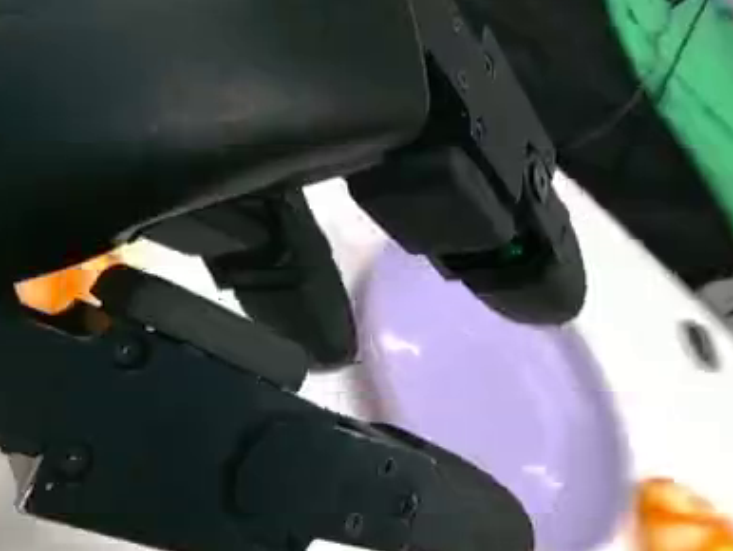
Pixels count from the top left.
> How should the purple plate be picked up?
Pinch it gently by the rim
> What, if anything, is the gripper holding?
Nothing that can be seen
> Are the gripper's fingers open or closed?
The gripper is open, with a gap between its black fingers.
> how far is the plate at (488,398) from pixel (707,327) in real life
Use a full sentence.
In the real scene, pixel (707,327) and the plate at (488,398) are separated by 43.7 centimeters, point to point.
> Give me the depth of pixel (699,54). Use a full sentence.
Pixel (699,54) appears at a camera distance of 99.1 centimeters.
> Of the two, pixel (707,327) and pixel (544,494), which is closest to the camera? Use a full sentence.
Checking pixel (707,327) against pixel (544,494), the one with less depth is pixel (544,494).
